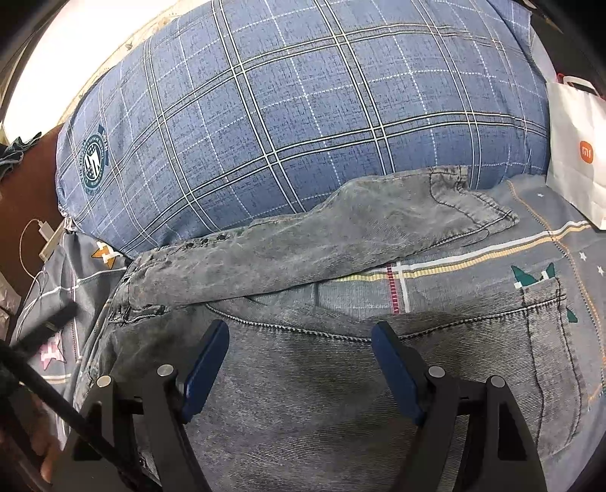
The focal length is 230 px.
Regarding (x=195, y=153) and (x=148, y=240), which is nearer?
(x=195, y=153)

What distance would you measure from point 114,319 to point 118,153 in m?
0.320

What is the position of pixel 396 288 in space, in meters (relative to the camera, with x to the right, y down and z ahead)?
(0.092, 0.026, 0.208)

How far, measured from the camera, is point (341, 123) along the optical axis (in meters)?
0.281

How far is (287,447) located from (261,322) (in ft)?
0.379

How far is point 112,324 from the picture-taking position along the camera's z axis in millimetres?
273

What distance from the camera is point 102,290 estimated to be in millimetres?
379

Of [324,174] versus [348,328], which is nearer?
[348,328]

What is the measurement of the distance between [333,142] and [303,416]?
0.325m

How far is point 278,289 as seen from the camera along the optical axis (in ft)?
0.786

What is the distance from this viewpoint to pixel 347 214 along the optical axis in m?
0.286

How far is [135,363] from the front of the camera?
0.702ft

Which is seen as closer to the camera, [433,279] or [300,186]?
[433,279]

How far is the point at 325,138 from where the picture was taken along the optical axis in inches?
11.64

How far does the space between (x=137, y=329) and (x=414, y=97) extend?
49.7 centimetres

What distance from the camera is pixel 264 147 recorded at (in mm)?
311

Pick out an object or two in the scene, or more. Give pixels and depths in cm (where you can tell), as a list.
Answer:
- back pocket [548,340]
- blue plaid pillow [303,113]: 28.0 cm
- white paper bag [575,151]

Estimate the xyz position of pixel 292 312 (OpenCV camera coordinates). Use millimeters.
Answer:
(-7, 44, 199)
